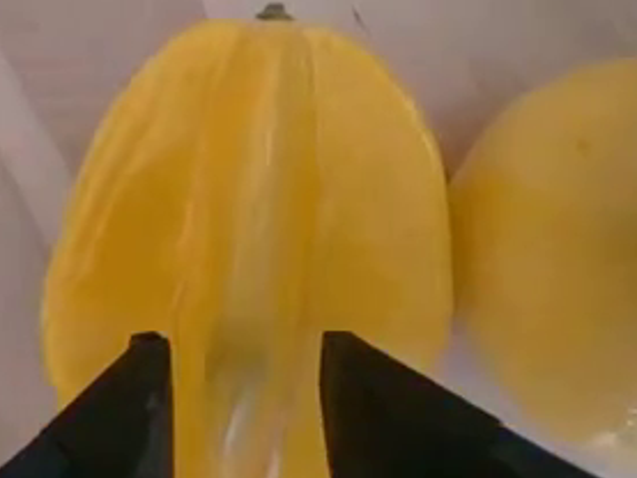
Tell me if point (284,134) is beyond 30 centimeters from the camera. Yes or no?
No.

What distance is there between point (500,182) and point (284,134)? (Unit: centimetres)
4.7

Give me the range from the camera to point (546,414). (Unit: centimetres)
15.1

Find the depth of point (555,341). (Unit: centimetres)
14.1

How far into the scene is point (571,56), counting from the camera? (Unit: centimetres)
17.9

Depth reading at point (385,315)? (Unit: centimetres)
13.7

Give the depth of point (258,14) relative to the camera. (Unit: centimetres)
16.7

